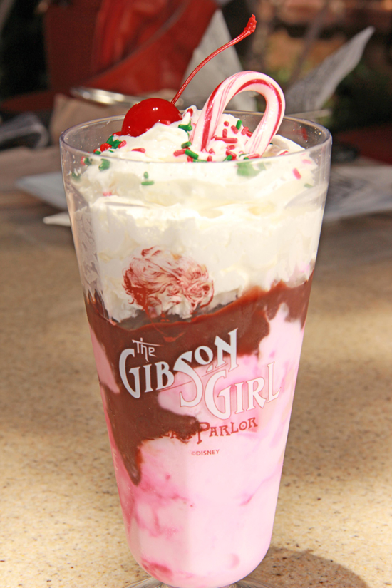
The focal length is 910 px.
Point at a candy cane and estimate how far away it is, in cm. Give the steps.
Pixel: (225, 98)
Endpoints: (191, 135), (282, 93)
Size in the image = √((282 - 191)² + (135 - 93)²) = 100 px
Real size ≈ 3.2 cm
Depth = focal length × real size / size in the image = 910 × 3.2 / 100 = 29.1 cm
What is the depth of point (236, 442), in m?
0.297
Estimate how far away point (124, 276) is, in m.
0.278
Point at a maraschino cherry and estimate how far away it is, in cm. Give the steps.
Pixel: (164, 107)
Endpoints: (121, 134), (255, 23)
Size in the image = √((255 - 121)² + (134 - 23)²) = 174 px
Real size ≈ 5.8 cm
Depth = focal length × real size / size in the image = 910 × 5.8 / 174 = 30.3 cm
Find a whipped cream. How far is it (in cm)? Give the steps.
Pixel: (196, 221)
Endpoints: (74, 229), (322, 210)
Size in the image = √((322 - 74)² + (229 - 210)²) = 249 px
Real size ≈ 7.4 cm
Depth = focal length × real size / size in the image = 910 × 7.4 / 249 = 27.0 cm
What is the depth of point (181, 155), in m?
0.282
